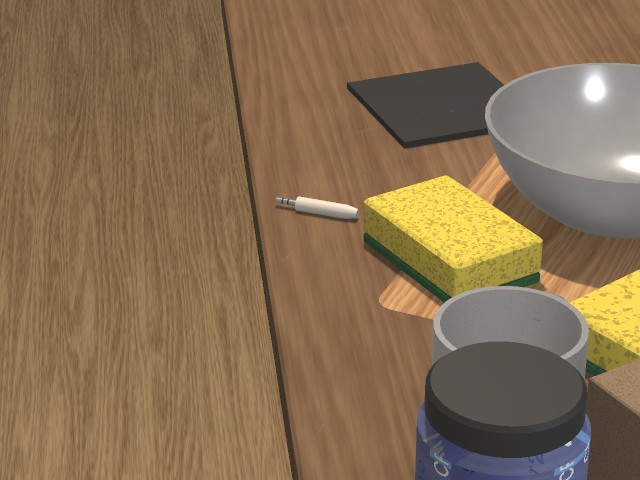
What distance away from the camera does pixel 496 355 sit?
71.6cm

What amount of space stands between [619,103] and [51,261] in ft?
4.757

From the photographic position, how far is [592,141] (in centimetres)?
111.6

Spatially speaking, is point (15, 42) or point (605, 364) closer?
point (605, 364)

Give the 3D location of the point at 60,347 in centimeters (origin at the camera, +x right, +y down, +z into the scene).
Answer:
(-33.3, 13.8, 225.7)

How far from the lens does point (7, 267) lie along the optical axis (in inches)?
95.85

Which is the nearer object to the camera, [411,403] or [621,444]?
[621,444]

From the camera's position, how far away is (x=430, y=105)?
3.917 ft

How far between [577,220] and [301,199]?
0.555 feet

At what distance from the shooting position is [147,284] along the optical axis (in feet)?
7.857

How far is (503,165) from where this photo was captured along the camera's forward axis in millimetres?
1034

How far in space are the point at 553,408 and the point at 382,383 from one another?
0.767ft

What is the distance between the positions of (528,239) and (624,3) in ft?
1.461

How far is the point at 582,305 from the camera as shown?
920mm

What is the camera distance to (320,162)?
113.0cm

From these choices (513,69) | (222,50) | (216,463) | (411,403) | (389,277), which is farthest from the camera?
(222,50)

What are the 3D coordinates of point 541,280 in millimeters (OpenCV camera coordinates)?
(126, 23, 1000)

